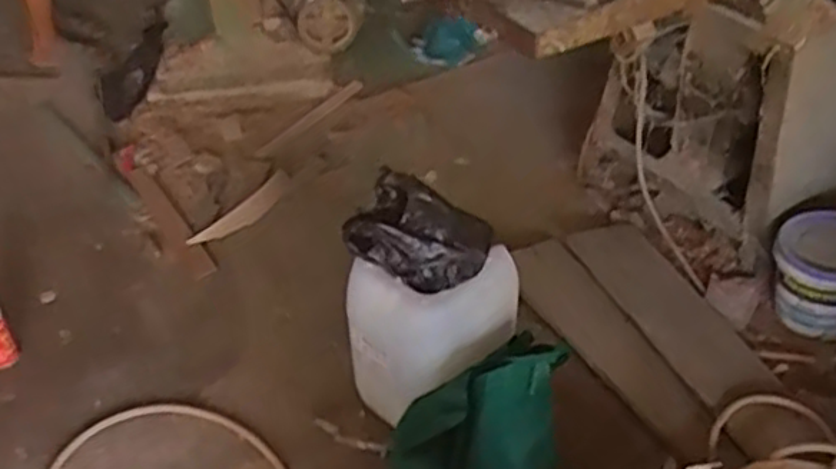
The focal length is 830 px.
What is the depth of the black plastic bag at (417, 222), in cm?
143.0
